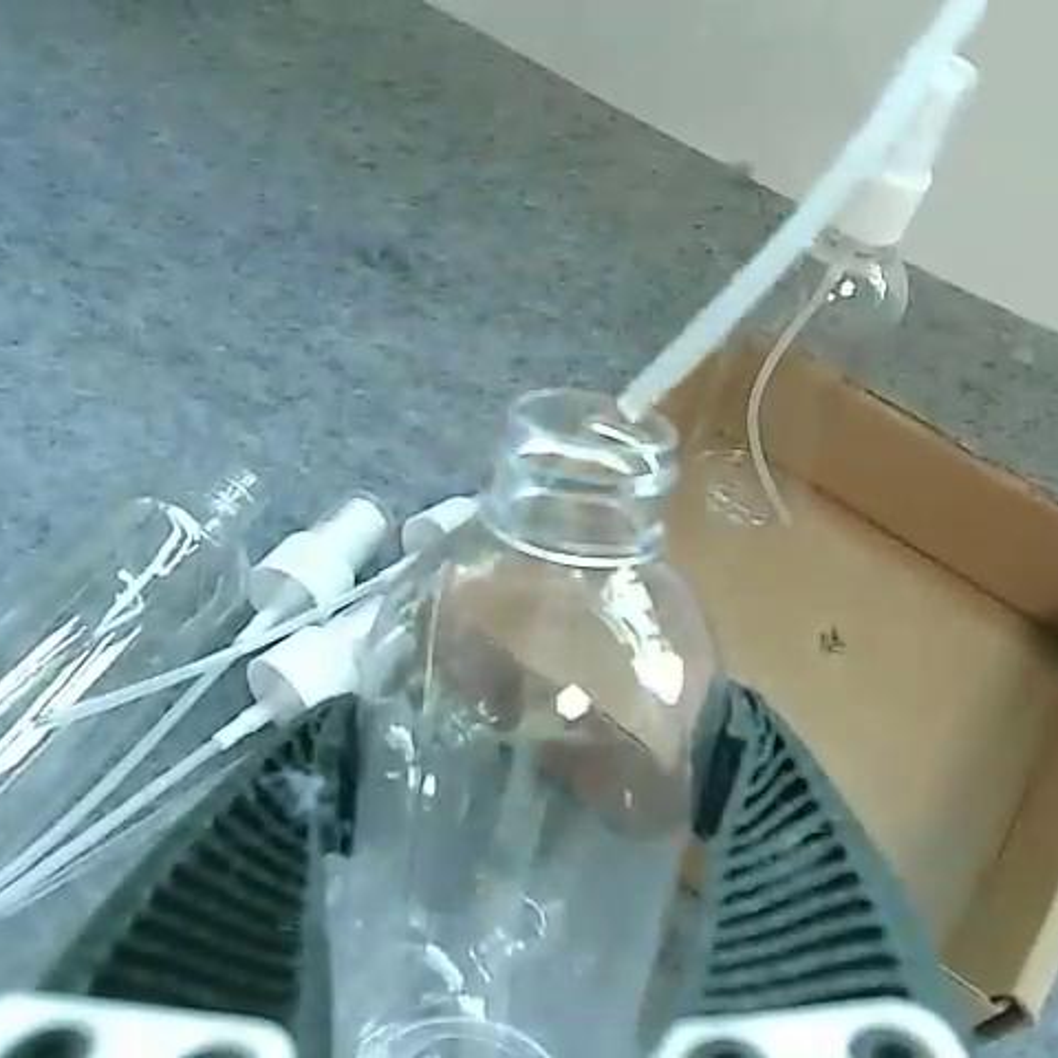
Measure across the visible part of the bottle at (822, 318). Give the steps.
True span ≈ 14.4 cm
Endpoints: (714, 511), (967, 62)
Span in the image = √((967 - 714)² + (511 - 62)²) = 515 px
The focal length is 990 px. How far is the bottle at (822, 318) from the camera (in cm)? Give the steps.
Distance = focal length × true span / span in the image = 990 × 14.4 / 515 = 27.7 cm
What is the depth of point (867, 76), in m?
0.438
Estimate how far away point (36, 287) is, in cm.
33.1
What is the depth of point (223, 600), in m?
0.260
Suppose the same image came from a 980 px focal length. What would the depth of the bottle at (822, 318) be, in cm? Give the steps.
Distance = focal length × true span / span in the image = 980 × 14.4 / 515 = 27.4 cm
